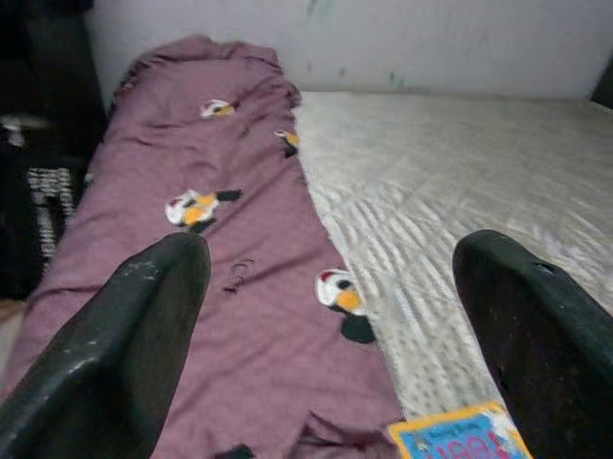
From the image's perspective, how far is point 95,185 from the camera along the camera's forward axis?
0.72 meters

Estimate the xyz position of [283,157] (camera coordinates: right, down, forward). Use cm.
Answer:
(-5.5, -15.3, 83.3)

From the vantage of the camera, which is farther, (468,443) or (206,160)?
(206,160)

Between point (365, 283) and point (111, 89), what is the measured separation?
1.04m

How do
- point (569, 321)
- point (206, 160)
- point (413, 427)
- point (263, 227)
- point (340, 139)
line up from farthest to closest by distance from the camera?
point (340, 139)
point (206, 160)
point (263, 227)
point (413, 427)
point (569, 321)

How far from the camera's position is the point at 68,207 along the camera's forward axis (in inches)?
37.31

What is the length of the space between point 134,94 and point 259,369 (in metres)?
0.82

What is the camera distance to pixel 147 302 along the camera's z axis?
0.07m

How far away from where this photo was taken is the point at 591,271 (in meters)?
0.66

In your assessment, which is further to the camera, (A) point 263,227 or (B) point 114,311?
(A) point 263,227

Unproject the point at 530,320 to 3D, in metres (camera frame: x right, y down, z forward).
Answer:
(0.040, 0.017, 0.070)

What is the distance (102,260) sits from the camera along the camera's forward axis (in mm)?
559

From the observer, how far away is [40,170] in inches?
36.02

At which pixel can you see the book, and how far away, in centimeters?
(459,438), 40.5 centimeters

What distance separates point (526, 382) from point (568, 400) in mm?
10

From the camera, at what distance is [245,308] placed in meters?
0.50

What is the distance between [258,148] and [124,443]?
2.627 feet

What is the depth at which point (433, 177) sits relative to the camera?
2.874 feet
